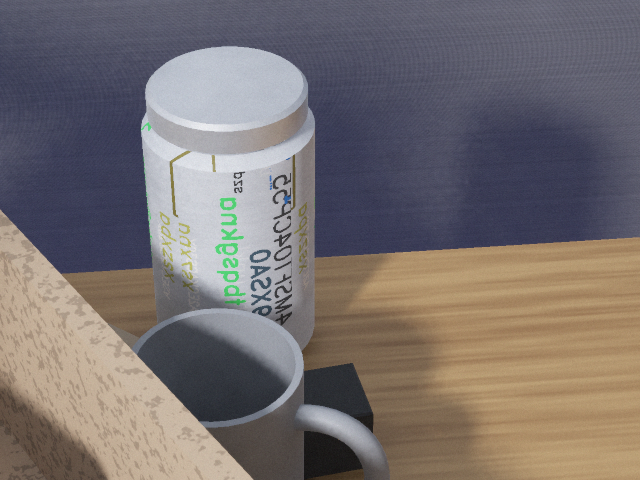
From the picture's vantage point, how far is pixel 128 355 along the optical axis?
48.7cm

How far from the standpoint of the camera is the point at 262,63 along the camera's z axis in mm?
612

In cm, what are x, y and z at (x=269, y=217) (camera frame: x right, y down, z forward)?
(-2.2, -1.0, 59.9)

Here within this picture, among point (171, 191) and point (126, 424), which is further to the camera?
point (171, 191)

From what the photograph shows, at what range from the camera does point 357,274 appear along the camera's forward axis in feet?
2.359

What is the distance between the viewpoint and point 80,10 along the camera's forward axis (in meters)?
1.027

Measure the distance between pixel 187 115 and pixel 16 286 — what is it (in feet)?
0.332

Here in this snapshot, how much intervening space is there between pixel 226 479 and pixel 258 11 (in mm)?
652

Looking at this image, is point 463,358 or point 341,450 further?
point 463,358

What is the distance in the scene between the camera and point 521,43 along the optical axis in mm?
1085

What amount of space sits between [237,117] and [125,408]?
14.7cm

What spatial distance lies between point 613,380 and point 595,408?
22 mm

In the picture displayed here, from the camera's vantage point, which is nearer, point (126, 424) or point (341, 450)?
point (126, 424)

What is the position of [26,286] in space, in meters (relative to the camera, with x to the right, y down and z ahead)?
(-0.110, 0.017, 0.525)

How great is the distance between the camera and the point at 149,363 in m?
0.551

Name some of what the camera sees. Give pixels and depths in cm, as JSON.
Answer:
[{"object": "jar", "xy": [232, 186], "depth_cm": 58.4}]

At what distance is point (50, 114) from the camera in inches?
42.38

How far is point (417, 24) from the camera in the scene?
1.065 meters
